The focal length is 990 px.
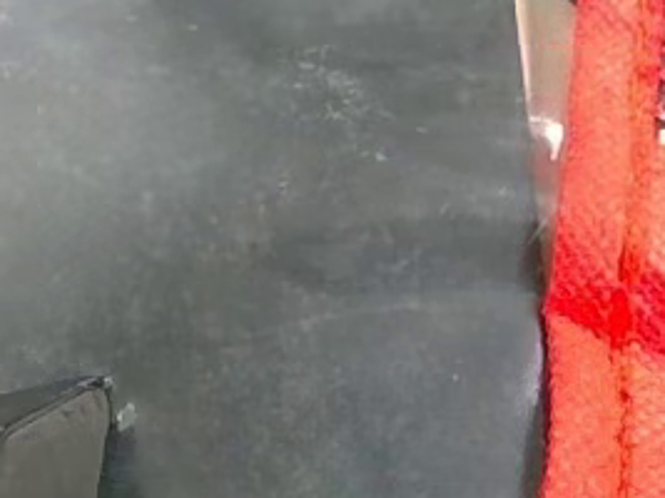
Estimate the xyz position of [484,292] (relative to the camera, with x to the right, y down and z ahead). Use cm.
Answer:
(1.8, 0.5, 11.6)

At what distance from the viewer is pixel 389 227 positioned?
12.1cm

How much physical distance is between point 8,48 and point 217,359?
0.194ft

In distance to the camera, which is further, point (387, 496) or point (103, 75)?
point (103, 75)

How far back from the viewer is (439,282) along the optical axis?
0.384ft

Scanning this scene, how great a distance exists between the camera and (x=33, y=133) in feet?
0.44

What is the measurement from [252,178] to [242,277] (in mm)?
14

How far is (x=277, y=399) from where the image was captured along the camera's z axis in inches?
4.16

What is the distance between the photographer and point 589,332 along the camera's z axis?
111 millimetres

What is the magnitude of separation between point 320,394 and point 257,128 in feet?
0.14

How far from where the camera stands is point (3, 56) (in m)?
0.14

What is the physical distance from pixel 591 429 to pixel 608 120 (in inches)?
1.54

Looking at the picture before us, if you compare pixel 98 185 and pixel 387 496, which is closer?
pixel 387 496

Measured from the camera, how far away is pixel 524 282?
115mm

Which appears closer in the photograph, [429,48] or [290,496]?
[290,496]

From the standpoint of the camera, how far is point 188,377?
0.11m

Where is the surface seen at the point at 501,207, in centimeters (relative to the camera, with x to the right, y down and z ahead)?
(2.0, -0.5, 11.9)

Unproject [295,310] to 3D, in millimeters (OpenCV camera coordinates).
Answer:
(-4, 7, 115)

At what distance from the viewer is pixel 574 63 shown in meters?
0.12

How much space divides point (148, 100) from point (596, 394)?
7.0 cm
